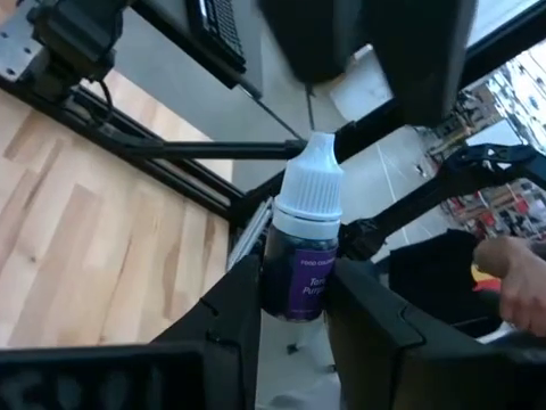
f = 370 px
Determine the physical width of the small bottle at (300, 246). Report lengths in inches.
0.7 in
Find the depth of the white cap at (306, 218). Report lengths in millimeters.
88 mm
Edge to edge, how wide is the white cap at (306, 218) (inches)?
0.5 in
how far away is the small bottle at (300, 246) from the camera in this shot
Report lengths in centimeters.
8.9 cm
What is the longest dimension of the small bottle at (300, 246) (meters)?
0.048 m
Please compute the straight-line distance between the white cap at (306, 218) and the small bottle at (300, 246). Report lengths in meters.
0.007 m
